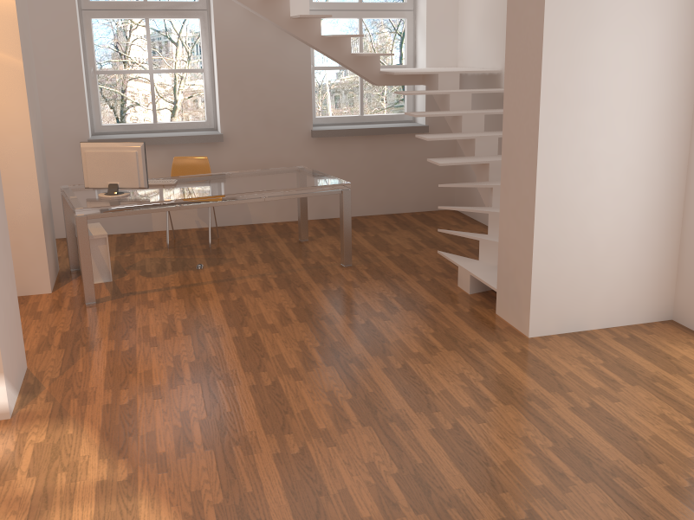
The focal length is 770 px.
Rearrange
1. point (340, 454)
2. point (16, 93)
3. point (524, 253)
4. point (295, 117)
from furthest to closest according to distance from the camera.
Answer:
point (295, 117) → point (16, 93) → point (524, 253) → point (340, 454)

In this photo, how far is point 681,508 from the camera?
3.21 meters

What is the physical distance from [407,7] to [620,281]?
471 cm

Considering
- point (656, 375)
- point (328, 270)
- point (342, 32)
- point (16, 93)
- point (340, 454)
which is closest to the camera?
point (340, 454)

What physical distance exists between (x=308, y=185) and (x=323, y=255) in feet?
2.93

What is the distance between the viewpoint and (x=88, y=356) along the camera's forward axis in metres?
4.93

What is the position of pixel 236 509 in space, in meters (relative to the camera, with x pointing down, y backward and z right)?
(1.06, -3.28, -0.47)

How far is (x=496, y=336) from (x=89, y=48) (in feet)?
17.3

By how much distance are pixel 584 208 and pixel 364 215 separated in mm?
4057

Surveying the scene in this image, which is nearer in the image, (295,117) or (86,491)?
(86,491)

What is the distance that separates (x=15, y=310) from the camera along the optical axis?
14.9 ft

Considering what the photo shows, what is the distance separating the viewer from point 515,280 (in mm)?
5193

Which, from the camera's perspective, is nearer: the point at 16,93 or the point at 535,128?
the point at 535,128

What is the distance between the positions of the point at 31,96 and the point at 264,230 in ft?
9.23

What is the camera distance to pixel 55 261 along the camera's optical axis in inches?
260

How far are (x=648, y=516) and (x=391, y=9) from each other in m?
6.69

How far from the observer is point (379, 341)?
16.7 feet

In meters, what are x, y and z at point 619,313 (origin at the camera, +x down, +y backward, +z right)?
(0.37, -5.23, 1.87)

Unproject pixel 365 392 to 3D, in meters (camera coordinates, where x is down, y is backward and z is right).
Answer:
(0.75, -4.34, 0.10)

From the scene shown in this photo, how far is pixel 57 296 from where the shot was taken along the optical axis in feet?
20.1

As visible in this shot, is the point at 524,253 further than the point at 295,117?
No

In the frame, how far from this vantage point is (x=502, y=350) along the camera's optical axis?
16.0 ft

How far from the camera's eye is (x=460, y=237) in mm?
7724
